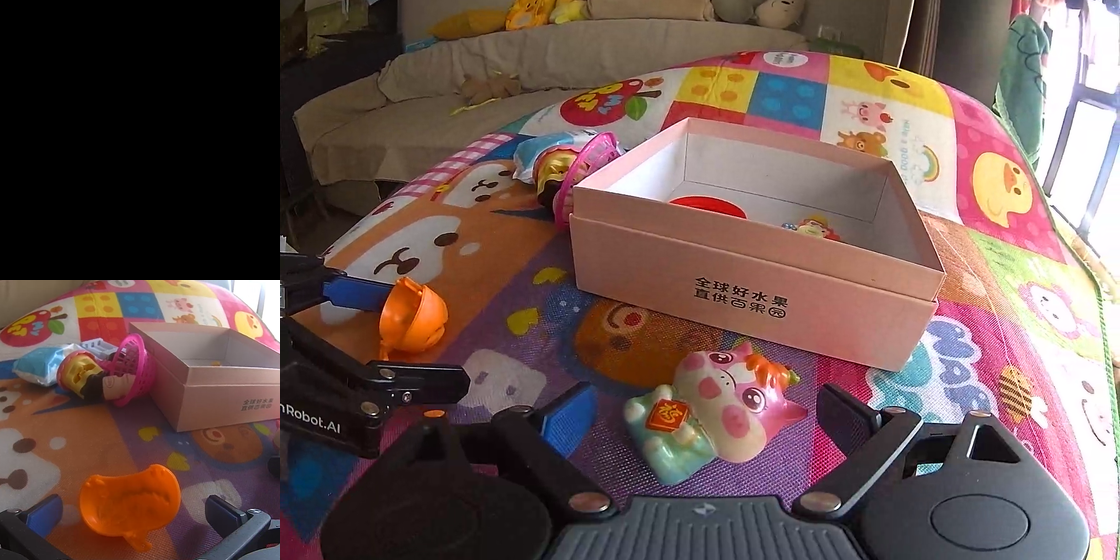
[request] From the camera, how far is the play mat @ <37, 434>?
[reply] 22 centimetres.
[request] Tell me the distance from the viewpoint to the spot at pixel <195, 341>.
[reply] 40 centimetres.
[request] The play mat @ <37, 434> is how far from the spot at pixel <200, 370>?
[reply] 17 centimetres.
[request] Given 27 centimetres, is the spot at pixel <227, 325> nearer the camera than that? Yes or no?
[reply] No.
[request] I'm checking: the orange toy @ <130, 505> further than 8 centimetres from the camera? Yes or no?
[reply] Yes.
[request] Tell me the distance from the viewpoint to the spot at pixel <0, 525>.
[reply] 8 centimetres.
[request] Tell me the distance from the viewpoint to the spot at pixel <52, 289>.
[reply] 100 centimetres.
